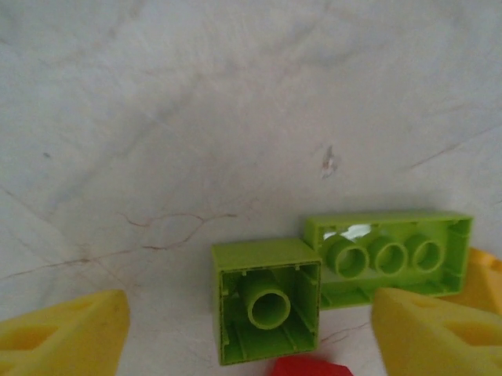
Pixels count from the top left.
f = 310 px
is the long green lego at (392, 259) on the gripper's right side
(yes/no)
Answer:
Yes
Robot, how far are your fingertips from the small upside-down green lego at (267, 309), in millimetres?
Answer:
About 9 mm
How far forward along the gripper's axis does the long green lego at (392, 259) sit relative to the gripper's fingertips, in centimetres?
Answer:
About 2.3 cm
